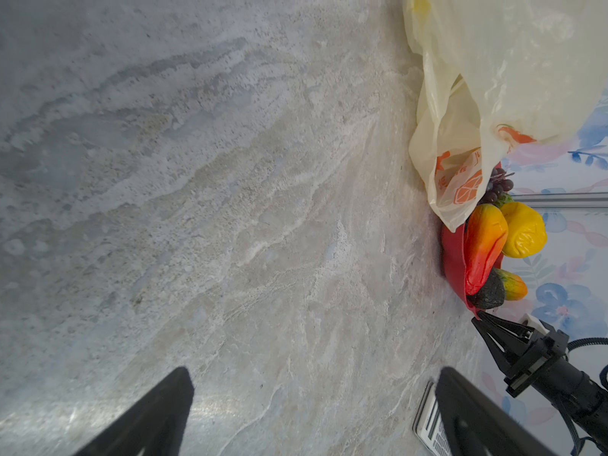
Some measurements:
Query: which one closer to camera, the point at 465,210 or the point at 192,20?
Result: the point at 192,20
Query: From the point at 192,20, how far is the point at 338,351?
Result: approximately 26.7 centimetres
Query: I need the depth offset of the point at 316,338 relative to the point at 30,248, please.
Result: approximately 11.5 centimetres
Query: Distance, the point at 465,210 to the point at 316,338?
Result: approximately 20.3 centimetres
Query: Can you tell how far the point at 39,321 is from the camera?
Result: approximately 12.0 centimetres
Query: What is the distance between the camera and the point at 502,86?
Result: approximately 20.3 centimetres
